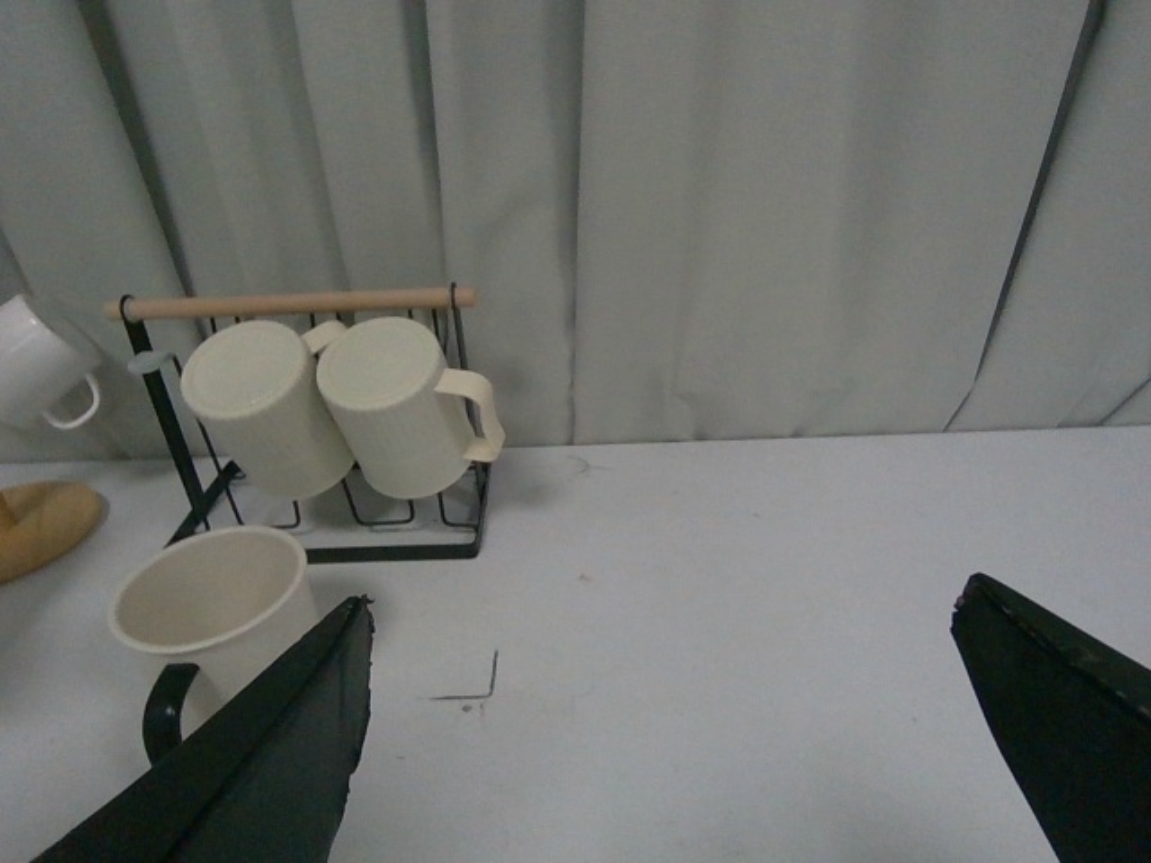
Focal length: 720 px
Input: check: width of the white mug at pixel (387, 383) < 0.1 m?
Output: yep
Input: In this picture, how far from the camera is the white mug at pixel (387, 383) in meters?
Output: about 0.410 m
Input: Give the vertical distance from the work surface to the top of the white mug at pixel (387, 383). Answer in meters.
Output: about 0.165 m
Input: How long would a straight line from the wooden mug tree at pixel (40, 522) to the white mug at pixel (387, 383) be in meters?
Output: about 0.337 m
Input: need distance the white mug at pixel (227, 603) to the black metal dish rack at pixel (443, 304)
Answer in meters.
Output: about 0.223 m
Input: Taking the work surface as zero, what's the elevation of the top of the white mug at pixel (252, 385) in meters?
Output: about 0.168 m
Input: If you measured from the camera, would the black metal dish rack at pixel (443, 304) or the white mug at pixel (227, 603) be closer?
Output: the white mug
